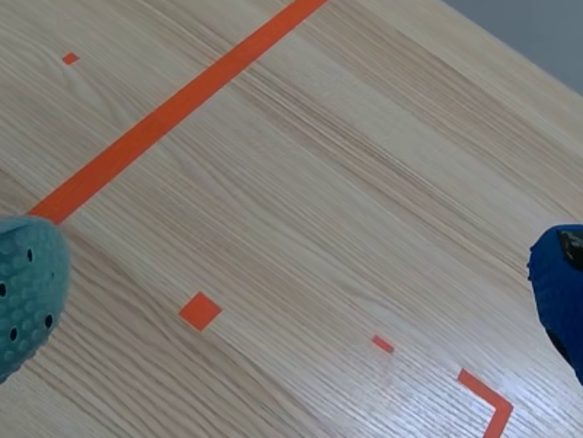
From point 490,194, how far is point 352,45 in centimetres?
17.8

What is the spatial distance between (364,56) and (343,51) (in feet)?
0.06

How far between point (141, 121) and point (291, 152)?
0.11 metres

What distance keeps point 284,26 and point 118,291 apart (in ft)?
0.88

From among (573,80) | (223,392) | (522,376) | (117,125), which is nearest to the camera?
(223,392)

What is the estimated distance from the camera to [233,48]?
473mm

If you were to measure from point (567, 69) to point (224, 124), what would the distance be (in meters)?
1.24

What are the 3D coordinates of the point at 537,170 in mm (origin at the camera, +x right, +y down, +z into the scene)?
(213, -42, 475)

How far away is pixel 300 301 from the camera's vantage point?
0.38 meters

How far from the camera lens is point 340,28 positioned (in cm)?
50.8

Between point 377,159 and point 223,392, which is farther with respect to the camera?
point 377,159

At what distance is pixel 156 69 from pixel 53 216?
142mm

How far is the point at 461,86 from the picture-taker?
50.4cm

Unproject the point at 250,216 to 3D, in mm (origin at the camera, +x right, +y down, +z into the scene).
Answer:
(-28, -2, 404)

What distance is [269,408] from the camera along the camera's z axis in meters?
0.35

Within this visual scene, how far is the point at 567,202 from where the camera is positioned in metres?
0.47

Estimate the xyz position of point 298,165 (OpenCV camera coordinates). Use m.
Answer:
(0.006, -0.040, 0.432)

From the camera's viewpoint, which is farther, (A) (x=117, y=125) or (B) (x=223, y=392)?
(A) (x=117, y=125)

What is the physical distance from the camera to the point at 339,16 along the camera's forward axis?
51.5 cm

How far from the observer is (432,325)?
0.39m

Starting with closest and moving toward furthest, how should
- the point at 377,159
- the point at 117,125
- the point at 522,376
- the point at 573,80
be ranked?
the point at 522,376 → the point at 117,125 → the point at 377,159 → the point at 573,80

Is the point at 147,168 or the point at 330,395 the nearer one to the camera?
the point at 330,395

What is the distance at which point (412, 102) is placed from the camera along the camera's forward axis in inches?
19.03
